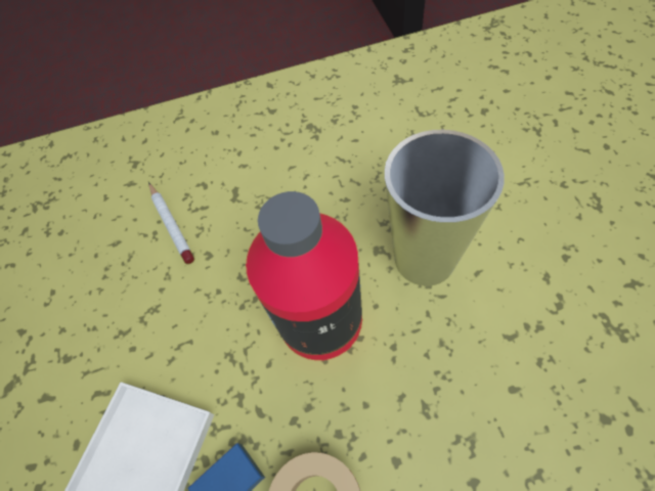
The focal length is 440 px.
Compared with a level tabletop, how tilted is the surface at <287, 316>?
About 90 degrees

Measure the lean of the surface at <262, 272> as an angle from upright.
About 34 degrees

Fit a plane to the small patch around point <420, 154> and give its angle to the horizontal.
About 84 degrees

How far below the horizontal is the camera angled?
About 60 degrees

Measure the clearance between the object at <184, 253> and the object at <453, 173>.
About 6.4 inches

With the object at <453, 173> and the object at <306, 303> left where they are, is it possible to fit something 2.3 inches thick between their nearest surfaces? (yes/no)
No

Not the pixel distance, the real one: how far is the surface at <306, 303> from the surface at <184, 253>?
About 6.8 inches

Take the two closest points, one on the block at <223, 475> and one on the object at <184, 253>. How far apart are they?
About 5.9 inches

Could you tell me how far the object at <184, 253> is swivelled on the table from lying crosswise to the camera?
About 58 degrees

